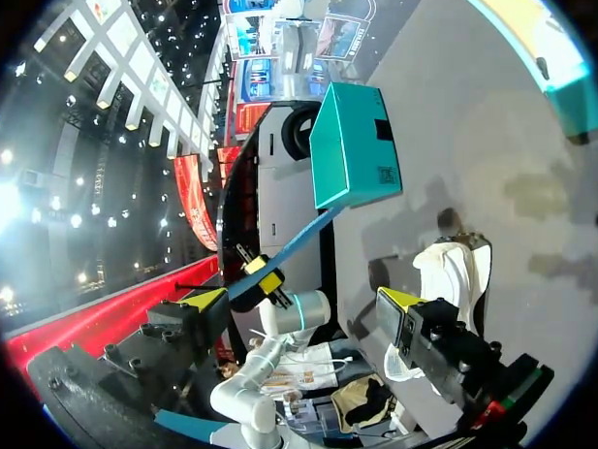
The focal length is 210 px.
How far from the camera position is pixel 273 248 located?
8.796ft

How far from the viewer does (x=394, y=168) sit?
436 millimetres

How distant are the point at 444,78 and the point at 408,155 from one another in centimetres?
20.1

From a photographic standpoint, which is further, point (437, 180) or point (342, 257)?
point (342, 257)

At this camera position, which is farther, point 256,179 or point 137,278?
point 137,278

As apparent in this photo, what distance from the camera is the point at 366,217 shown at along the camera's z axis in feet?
2.14

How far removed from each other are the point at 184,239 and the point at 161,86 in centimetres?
514.5

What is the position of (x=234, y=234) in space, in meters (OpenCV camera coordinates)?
(-0.888, 0.134, 2.721)

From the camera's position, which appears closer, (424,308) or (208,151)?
(424,308)

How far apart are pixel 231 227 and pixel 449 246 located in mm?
2723

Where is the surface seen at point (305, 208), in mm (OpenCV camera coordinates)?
(90, -208, 2744)

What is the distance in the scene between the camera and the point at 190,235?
20.294ft

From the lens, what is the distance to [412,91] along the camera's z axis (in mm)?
321

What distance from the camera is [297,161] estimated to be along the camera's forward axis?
2.74 metres

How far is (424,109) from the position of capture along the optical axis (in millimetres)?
302

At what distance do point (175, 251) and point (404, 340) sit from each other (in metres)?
7.18

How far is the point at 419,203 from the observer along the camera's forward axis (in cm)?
38.0

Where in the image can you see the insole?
(284, 249)
